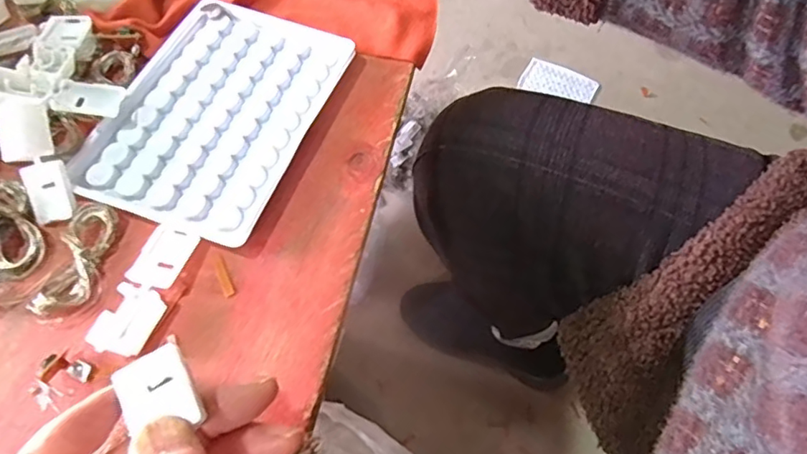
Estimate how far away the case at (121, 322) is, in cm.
23.3
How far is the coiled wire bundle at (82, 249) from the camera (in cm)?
24.4
